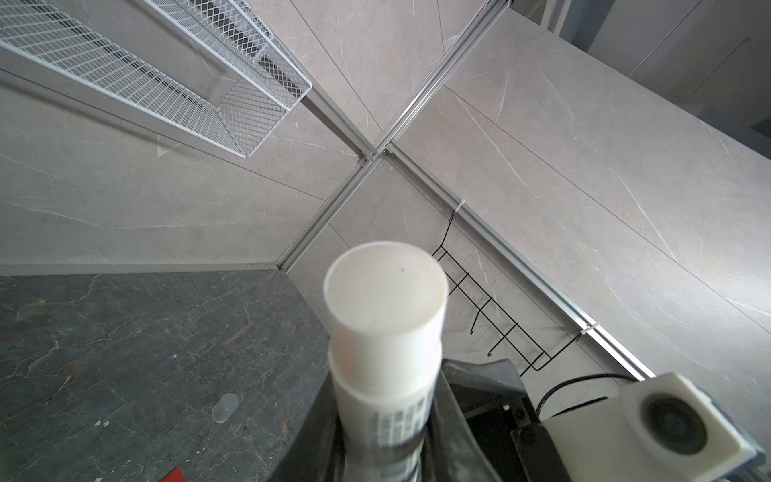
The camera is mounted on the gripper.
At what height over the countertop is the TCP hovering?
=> The drop is 34.7 centimetres.
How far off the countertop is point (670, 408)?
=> Its height is 41.3 centimetres.
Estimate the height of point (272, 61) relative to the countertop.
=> It's 39.9 centimetres up.
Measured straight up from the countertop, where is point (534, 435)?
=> Its height is 35.3 centimetres.
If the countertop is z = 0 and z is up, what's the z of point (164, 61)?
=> Its height is 30.8 centimetres.
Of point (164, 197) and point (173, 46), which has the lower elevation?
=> It's point (164, 197).
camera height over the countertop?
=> The camera is at 39.8 centimetres.
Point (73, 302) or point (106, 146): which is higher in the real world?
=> It's point (106, 146).
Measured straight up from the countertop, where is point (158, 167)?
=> It's 17.3 centimetres up.
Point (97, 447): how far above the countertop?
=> It's 0.0 centimetres up.
